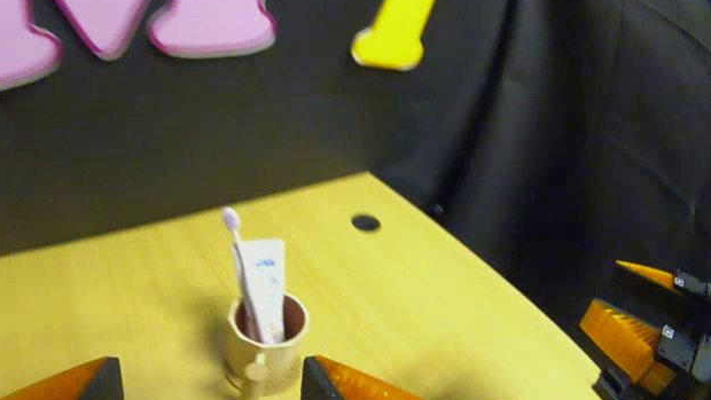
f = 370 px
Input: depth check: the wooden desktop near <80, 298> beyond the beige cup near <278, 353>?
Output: yes
